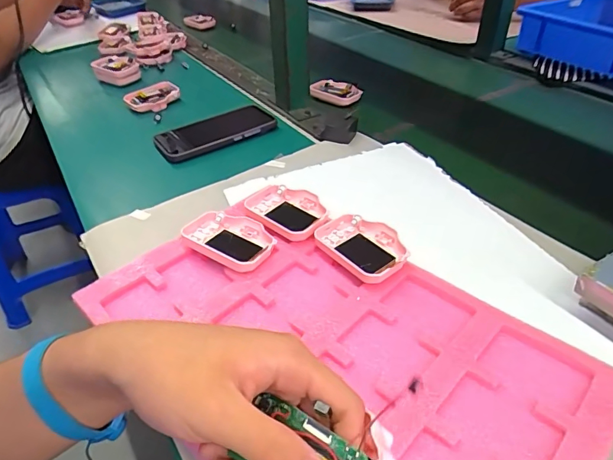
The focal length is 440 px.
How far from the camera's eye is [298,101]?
28.82 inches

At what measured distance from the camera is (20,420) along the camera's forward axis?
289mm

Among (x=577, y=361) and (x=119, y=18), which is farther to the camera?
(x=119, y=18)

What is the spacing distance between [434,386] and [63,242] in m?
1.574

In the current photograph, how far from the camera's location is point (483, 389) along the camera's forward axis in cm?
30.2

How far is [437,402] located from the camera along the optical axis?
0.292 meters

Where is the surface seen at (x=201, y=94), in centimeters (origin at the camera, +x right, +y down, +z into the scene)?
(-18.4, -23.7, 77.1)

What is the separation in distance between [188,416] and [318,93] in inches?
23.99

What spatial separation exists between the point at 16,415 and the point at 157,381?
0.146 m

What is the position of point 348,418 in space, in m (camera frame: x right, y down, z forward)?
(0.022, 0.097, 0.226)

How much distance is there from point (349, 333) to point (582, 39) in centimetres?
78.6

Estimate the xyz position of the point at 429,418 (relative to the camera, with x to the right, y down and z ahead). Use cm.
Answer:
(7.9, 12.2, 28.4)

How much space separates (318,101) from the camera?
735 millimetres

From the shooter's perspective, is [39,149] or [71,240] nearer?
[39,149]

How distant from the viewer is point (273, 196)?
47.0 cm

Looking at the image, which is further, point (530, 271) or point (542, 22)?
point (542, 22)

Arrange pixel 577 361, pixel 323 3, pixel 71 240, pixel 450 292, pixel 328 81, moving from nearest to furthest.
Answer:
pixel 577 361, pixel 450 292, pixel 328 81, pixel 323 3, pixel 71 240

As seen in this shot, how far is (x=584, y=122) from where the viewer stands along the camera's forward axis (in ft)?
2.310

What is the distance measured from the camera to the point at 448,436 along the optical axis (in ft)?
0.904

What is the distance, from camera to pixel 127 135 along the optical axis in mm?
680

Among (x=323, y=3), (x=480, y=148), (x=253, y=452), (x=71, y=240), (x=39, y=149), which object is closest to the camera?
(x=253, y=452)

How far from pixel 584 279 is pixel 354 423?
224 mm

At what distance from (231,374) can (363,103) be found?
24.83 inches
